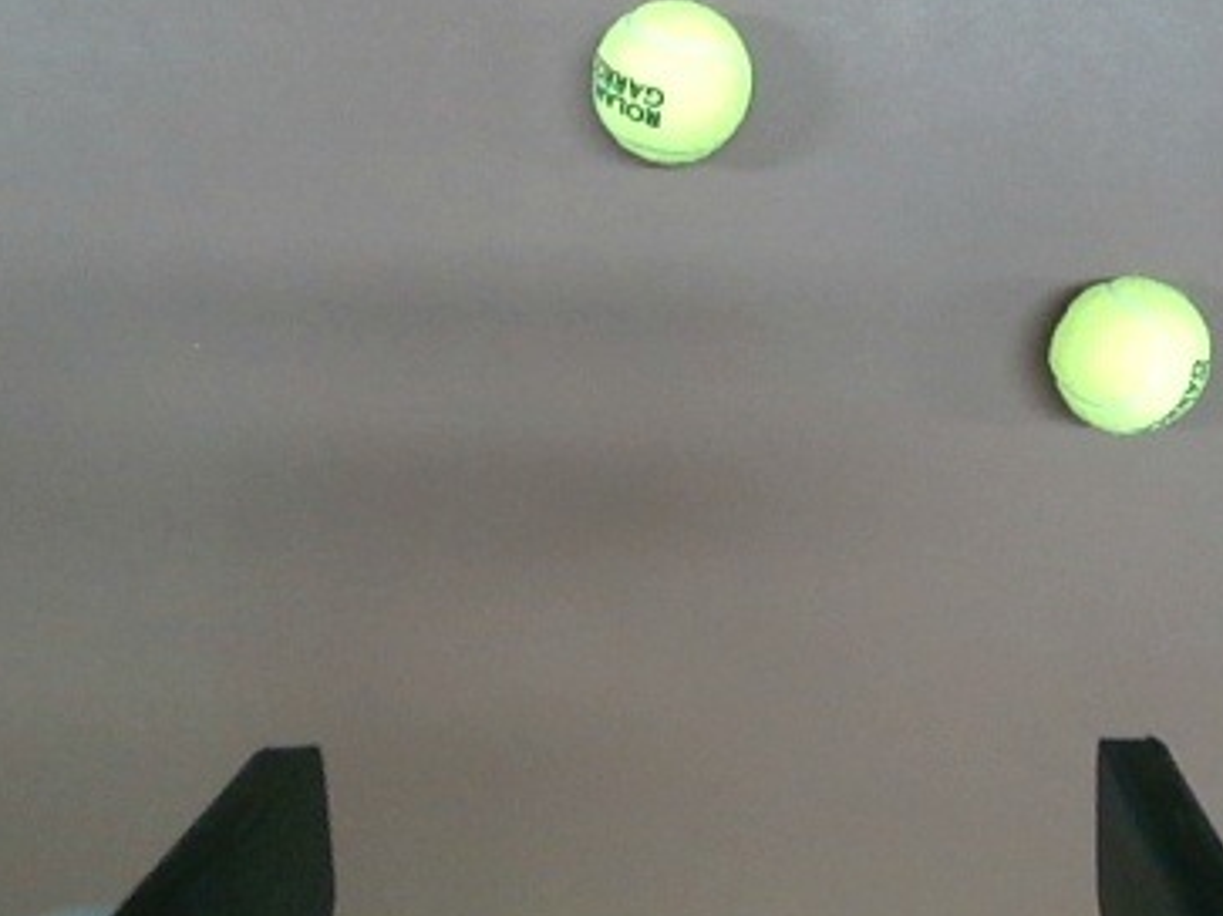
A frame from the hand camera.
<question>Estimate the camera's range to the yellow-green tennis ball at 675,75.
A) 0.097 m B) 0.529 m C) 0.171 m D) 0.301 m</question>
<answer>B)</answer>
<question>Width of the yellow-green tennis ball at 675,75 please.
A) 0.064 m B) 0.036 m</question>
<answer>A)</answer>
